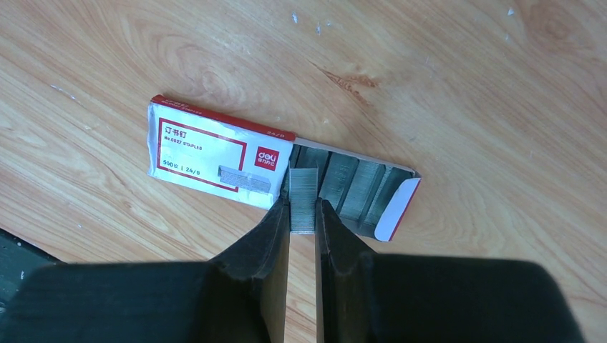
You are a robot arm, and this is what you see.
**Question:** What's the depth to the white-and-red staple box near x=215, y=153?
**Answer:** 14.3 cm.

**Question:** Can you measure the white-and-red staple box near x=215, y=153 to the spot at x=458, y=84?
**Answer:** 11.1 cm.

**Question:** At what distance from the camera does the spot at x=458, y=84 appear?
**Answer:** 12.8 cm.

**Question:** How far would I have to move to get from the spot at x=293, y=17 to the spot at x=158, y=68 in a straight line?
**Answer:** 6.7 cm.

